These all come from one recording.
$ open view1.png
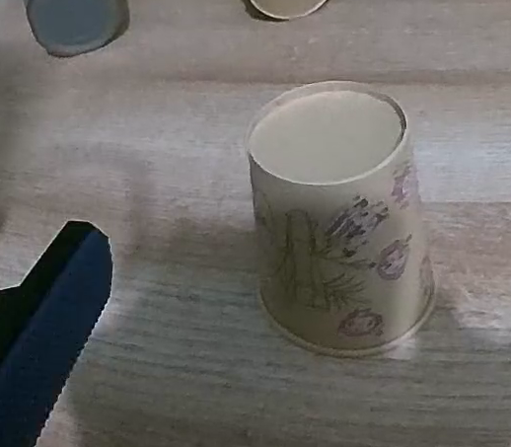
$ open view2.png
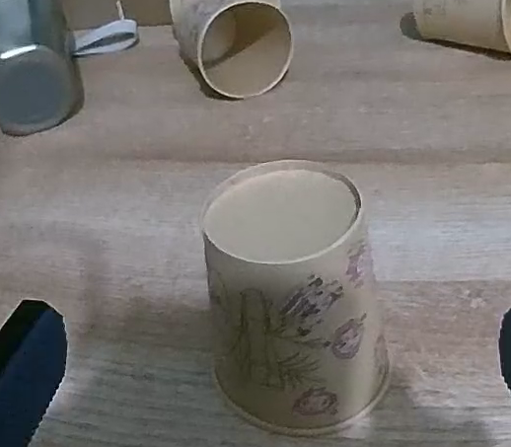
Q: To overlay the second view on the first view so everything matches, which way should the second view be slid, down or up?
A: Up
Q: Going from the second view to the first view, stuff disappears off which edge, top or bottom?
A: Top
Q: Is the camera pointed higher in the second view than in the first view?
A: Yes
